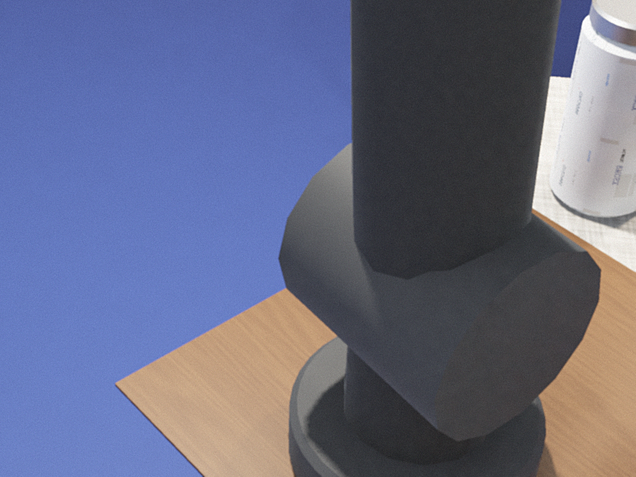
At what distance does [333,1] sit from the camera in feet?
7.52

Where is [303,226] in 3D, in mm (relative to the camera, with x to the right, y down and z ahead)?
(-7, -5, 492)

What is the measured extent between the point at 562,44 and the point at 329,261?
181.6 cm

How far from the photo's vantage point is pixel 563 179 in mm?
743

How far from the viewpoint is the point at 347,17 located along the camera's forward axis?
7.345 feet

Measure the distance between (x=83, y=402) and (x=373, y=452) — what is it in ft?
3.07

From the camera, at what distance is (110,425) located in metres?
1.37

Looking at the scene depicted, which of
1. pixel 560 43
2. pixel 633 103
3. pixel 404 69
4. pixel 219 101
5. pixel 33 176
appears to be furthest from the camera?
pixel 560 43

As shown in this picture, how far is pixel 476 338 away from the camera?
43.9 cm

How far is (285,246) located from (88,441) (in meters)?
0.93

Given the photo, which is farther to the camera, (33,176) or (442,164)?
(33,176)

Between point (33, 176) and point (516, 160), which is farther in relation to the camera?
point (33, 176)

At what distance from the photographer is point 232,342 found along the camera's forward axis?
2.092 feet

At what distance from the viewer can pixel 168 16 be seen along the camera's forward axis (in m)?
2.21

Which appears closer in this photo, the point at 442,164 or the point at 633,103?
the point at 442,164

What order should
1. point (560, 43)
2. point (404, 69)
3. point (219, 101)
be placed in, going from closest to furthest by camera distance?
point (404, 69), point (219, 101), point (560, 43)

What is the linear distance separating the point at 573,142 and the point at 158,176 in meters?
1.15

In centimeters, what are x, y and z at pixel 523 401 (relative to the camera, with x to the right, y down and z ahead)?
(9.6, 7.6, 50.2)

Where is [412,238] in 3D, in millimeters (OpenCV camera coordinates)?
(38, 0, 436)

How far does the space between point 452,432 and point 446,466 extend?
0.06 metres

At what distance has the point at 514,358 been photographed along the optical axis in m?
0.47

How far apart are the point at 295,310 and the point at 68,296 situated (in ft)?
3.15

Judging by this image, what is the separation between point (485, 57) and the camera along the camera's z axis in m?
0.38
